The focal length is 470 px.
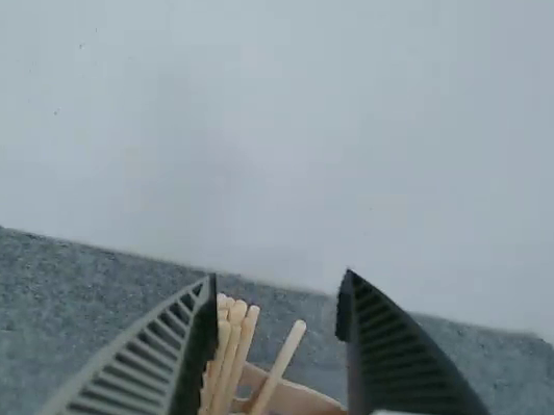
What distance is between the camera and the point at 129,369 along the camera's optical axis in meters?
0.089

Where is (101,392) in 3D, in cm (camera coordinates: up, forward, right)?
(-3.3, 8.4, -3.1)

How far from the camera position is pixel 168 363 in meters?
0.092

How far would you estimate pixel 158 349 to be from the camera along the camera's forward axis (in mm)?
96

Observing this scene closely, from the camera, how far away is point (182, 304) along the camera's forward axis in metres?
0.113

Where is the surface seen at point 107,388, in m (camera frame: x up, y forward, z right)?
(-0.033, 0.085, -0.031)

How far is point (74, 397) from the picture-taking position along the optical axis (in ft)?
0.268

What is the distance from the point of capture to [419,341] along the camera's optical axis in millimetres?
100

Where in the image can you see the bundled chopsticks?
(234, 346)

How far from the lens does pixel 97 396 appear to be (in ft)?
0.272

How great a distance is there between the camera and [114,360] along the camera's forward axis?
9.1 centimetres
